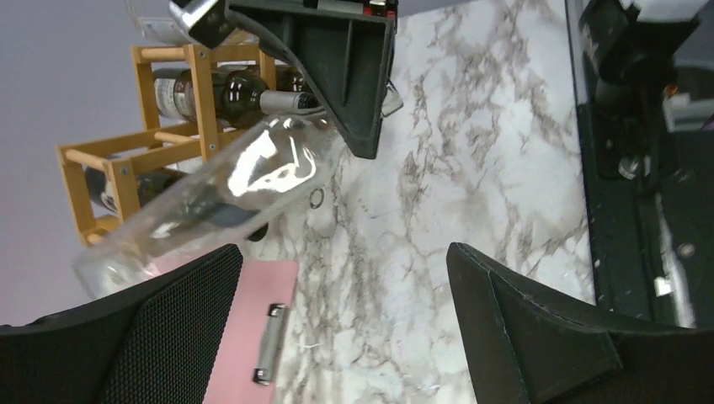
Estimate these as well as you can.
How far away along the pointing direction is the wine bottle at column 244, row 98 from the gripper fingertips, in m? 0.303
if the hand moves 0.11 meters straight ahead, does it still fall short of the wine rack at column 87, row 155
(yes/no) yes
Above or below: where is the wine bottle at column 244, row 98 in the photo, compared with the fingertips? above
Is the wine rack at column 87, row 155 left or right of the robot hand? left
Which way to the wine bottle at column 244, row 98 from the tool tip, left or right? left
